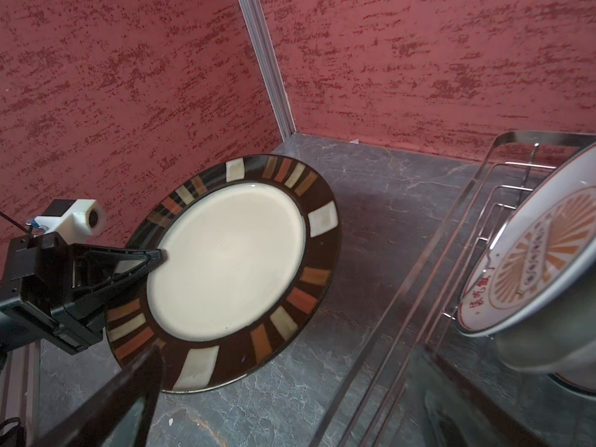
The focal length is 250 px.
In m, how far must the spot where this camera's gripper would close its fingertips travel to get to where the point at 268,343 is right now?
0.073

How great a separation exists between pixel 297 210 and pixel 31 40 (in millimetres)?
501

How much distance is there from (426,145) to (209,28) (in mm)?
515

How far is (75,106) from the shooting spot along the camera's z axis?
41.5 cm

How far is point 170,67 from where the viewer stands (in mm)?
501

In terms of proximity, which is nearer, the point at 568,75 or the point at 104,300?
the point at 104,300

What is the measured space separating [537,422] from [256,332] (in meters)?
0.241

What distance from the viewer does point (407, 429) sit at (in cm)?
23.7

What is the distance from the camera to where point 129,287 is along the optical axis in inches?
9.01

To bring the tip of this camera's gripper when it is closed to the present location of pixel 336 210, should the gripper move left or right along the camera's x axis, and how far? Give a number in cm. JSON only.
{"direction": "right", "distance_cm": 3.8}

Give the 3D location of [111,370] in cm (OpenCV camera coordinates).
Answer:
(-27.3, 20.1, 35.4)

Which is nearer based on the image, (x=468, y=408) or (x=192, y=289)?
(x=468, y=408)

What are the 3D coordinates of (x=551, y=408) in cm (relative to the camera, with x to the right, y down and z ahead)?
(20.8, 14.2, 22.4)

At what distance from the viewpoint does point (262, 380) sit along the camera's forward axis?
294 mm

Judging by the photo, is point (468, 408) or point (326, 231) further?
point (326, 231)

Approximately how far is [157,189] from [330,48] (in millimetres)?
471

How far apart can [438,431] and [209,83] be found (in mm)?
657

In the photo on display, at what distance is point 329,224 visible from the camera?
205 mm

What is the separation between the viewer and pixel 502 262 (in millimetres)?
271

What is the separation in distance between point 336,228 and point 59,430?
6.71 inches

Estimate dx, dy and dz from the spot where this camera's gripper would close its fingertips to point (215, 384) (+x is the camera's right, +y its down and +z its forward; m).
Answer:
(-0.044, 0.046, 0.061)

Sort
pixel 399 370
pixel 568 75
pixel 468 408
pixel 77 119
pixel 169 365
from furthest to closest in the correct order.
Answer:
pixel 77 119 > pixel 568 75 > pixel 399 370 > pixel 169 365 > pixel 468 408

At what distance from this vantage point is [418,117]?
1.596 feet

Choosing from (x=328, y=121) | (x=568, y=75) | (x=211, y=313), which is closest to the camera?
(x=211, y=313)

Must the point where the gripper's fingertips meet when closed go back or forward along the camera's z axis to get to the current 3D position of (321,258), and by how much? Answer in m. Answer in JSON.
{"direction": "forward", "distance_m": 0.095}

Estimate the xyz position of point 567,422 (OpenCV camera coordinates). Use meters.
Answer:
(0.212, 0.147, 0.217)

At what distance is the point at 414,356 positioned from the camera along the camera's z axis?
0.093 meters
